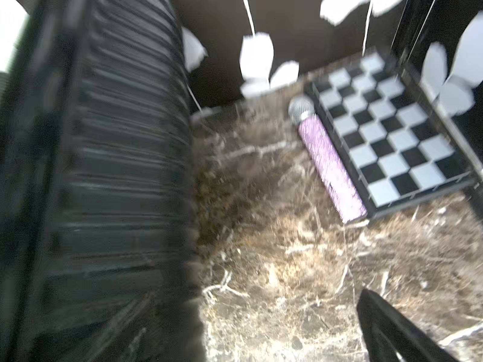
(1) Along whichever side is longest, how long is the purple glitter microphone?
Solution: 23.3 centimetres, roughly.
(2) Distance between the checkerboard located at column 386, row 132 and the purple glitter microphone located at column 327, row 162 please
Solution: Around 10.9 centimetres, point to point.
